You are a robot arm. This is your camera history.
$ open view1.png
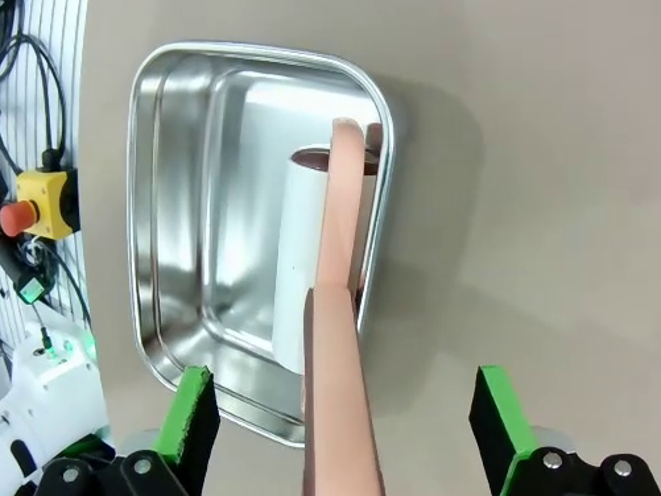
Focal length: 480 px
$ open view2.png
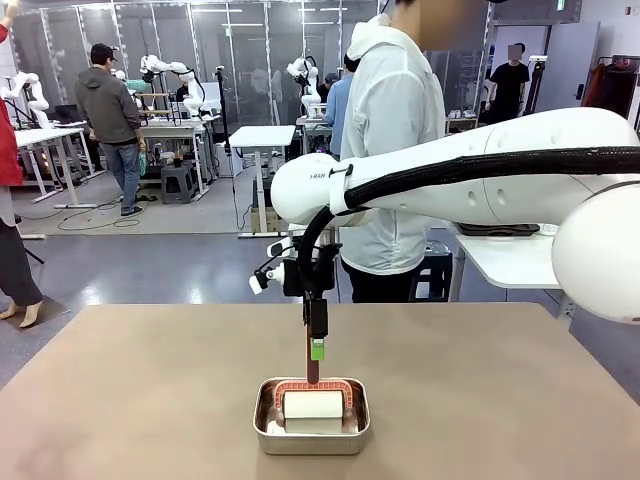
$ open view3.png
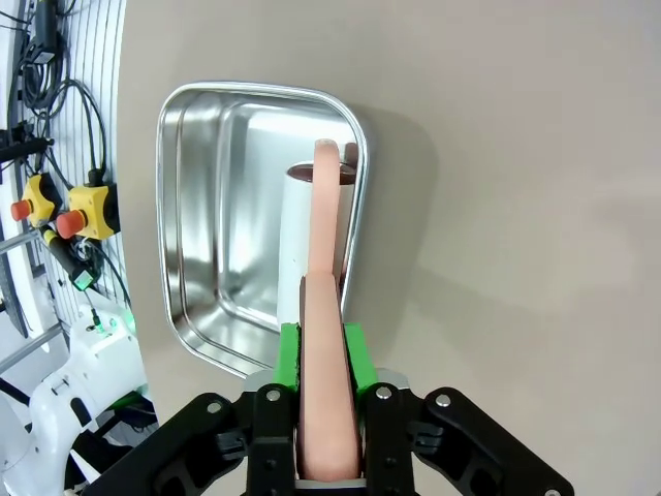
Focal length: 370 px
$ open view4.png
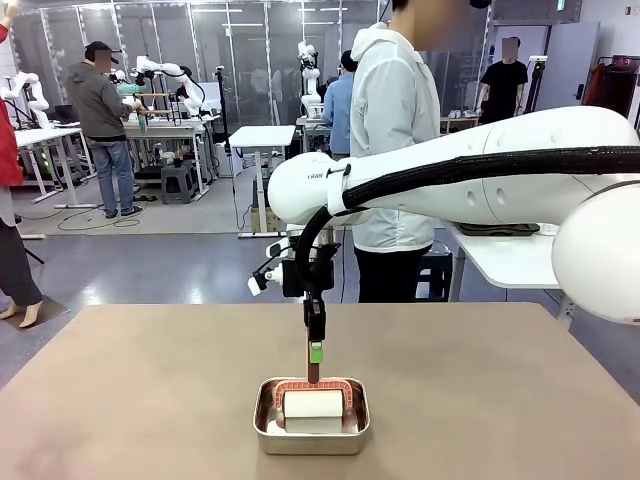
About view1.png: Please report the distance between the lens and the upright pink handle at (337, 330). 155 mm.
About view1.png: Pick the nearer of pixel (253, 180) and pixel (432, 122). Pixel (432, 122).
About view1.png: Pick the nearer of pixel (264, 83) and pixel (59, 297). Pixel (264, 83).
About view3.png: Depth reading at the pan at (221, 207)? 262 mm.
